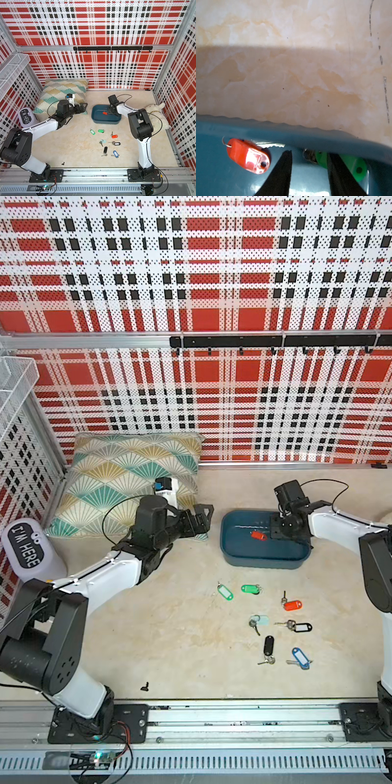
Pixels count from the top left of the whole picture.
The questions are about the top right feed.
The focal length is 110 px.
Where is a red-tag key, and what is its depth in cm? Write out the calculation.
Position in the image: (247, 157)
Edge pixels: (223, 143), (269, 166)
Size in pixels = √((269 − 223)² + (166 − 143)²) = 51 px
Actual size ≈ 5.4 cm
Depth = focal length × actual size ÷ size in pixels = 110 × 5.4 ÷ 51 = 11.6 cm
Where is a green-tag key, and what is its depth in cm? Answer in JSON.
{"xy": [357, 167], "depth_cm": 10.3}
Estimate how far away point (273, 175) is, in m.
0.069
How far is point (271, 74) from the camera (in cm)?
11.9
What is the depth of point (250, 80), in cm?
12.1
